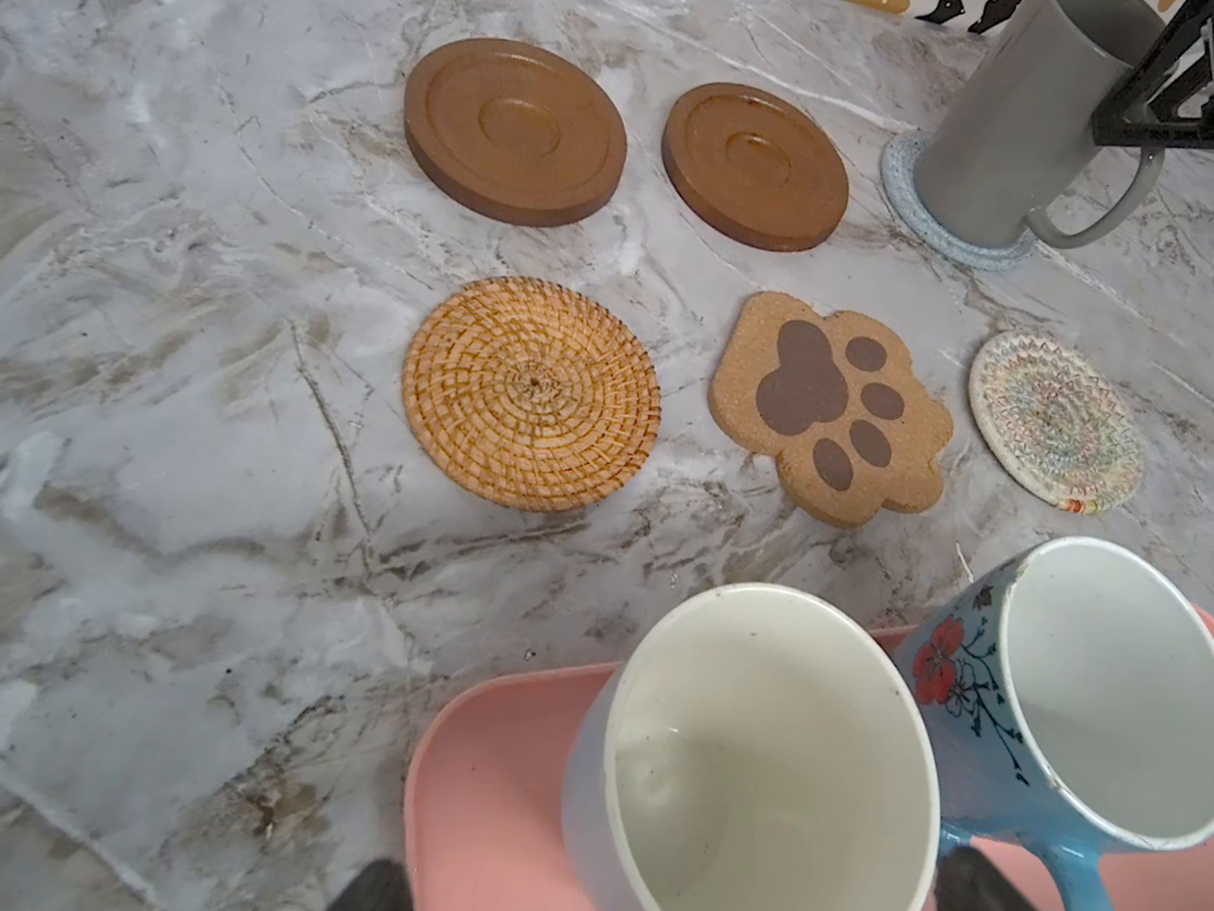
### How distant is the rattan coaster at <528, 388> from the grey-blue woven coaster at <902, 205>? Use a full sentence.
The grey-blue woven coaster at <902, 205> and the rattan coaster at <528, 388> sit about 26 centimetres from each other.

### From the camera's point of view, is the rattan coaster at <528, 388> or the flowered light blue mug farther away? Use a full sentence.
As for the flowered light blue mug and the rattan coaster at <528, 388>, the farther away is the rattan coaster.

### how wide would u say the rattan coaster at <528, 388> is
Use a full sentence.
The rattan coaster at <528, 388> measures 11 centimetres across.

